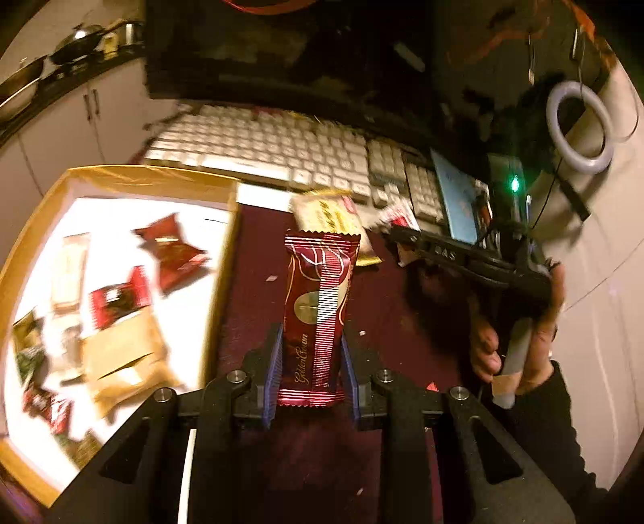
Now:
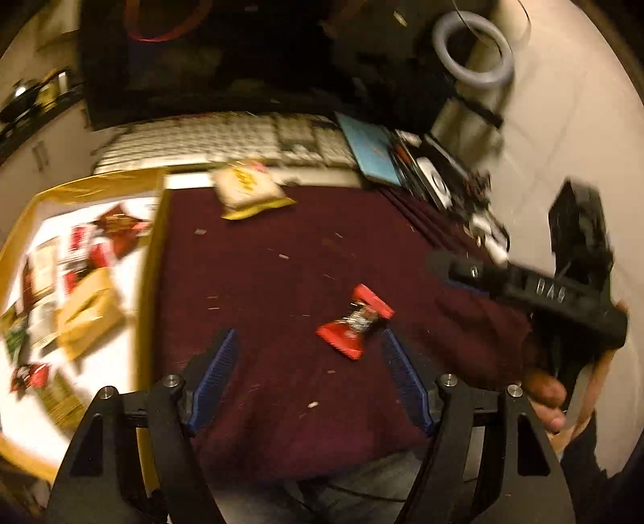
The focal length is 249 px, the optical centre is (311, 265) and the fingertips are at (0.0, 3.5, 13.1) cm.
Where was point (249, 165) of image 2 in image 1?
[338, 201]
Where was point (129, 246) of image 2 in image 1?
[181, 280]
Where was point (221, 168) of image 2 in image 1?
[305, 195]
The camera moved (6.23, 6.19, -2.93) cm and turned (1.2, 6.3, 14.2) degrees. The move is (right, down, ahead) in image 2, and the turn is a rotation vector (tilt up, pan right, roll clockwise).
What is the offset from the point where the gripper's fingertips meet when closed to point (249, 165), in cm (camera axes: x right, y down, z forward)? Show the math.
Match in image 1: (338, 201)
Lens distortion: too large to triangulate
Depth ≈ 29.9 cm
Right of the camera ≈ -8.0 cm
Down from the camera ≈ -12.9 cm
From the fingertips = (right, down, depth) - fingertips = (-8.0, -12.9, 29.9) - (0.0, 3.5, 13.1) = (-8.0, -16.4, 16.8) cm
Is that point where the fingertips would close? no
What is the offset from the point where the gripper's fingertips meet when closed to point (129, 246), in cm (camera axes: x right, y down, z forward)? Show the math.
Match in image 1: (181, 280)
Lens distortion: too large to triangulate
Depth ≈ 19.9 cm
Right of the camera ≈ -18.1 cm
Down from the camera ≈ -1.8 cm
From the fingertips = (right, down, depth) - fingertips = (-18.1, -1.8, 19.9) - (0.0, 3.5, 13.1) = (-18.1, -5.3, 6.8) cm
Is that point where the fingertips would close? no
